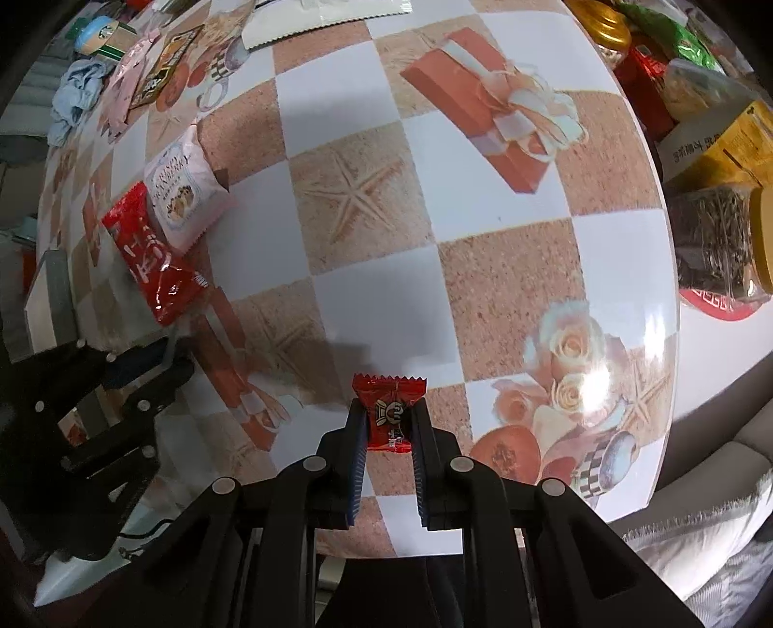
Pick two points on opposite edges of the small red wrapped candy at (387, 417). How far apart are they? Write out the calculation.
Real size ≈ 3.2 cm
Edges: (385, 452), (390, 375)
Size in the image = √((390 − 385)² + (452 − 375)²) = 77 px
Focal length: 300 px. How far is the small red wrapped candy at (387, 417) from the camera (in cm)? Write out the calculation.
Distance from the camera = focal length × real size ÷ size in the image = 300 × 3.2 ÷ 77 = 12.5 cm
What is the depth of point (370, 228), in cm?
15.4
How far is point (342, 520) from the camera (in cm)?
6.5
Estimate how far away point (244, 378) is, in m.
0.188
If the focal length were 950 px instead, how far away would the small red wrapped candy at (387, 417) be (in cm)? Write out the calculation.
Distance from the camera = focal length × real size ÷ size in the image = 950 × 3.2 ÷ 77 = 39.5 cm
